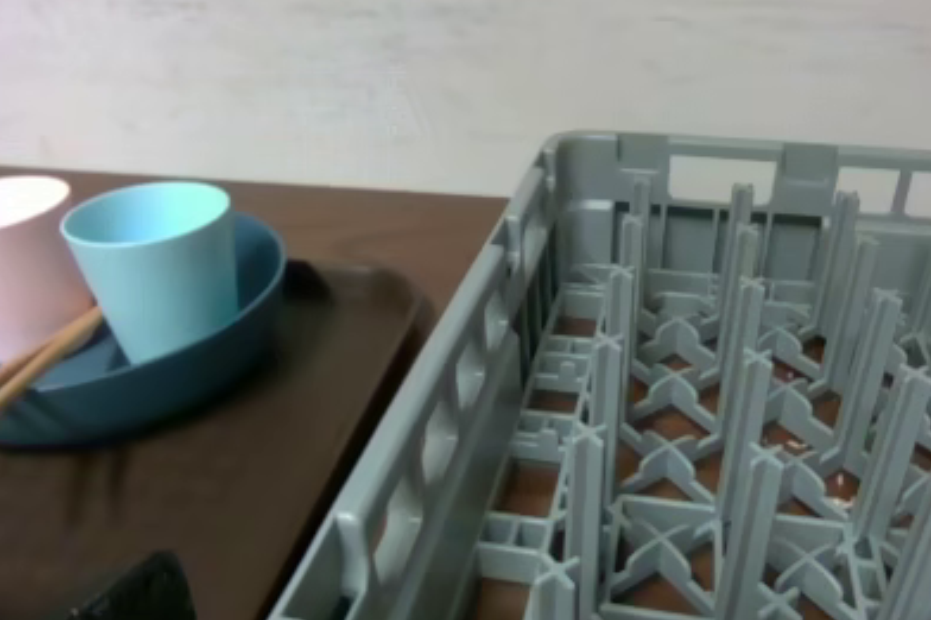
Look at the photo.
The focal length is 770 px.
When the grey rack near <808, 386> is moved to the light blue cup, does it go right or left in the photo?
left
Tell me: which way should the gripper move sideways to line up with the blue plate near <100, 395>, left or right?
left
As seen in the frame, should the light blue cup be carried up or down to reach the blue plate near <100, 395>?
down
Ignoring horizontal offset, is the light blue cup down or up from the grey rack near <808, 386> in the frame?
up
